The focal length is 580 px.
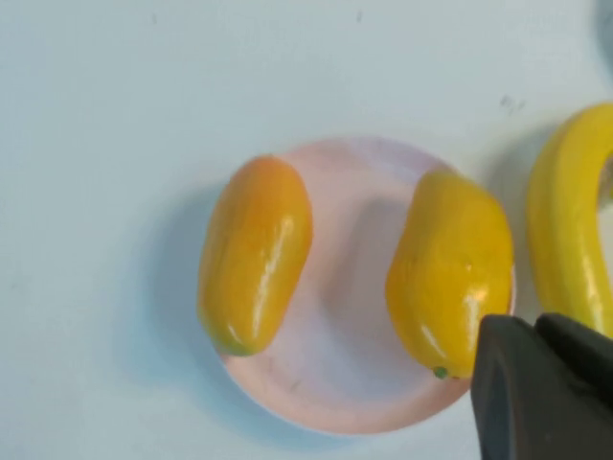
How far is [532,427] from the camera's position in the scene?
2.81 inches

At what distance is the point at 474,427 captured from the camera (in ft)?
1.038

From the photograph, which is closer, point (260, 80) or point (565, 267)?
point (565, 267)

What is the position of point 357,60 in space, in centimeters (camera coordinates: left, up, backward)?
(-3.9, 12.5, -40.9)

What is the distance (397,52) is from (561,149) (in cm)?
13.4

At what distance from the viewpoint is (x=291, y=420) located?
12.60 inches

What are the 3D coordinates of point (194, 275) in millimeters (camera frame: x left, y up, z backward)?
(69, -24, -369)

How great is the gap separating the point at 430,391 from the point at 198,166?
0.209 m

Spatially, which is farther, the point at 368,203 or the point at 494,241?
the point at 368,203

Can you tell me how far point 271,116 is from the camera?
0.402m

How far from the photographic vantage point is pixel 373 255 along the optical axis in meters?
0.358

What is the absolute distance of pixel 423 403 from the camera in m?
0.320

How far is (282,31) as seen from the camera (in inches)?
16.74

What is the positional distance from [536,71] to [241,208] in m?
0.222

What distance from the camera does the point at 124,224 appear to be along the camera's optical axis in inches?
15.24

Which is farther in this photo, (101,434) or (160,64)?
(160,64)

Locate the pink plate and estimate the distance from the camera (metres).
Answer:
(344, 279), 0.354 metres

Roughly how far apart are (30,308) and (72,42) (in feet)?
0.677
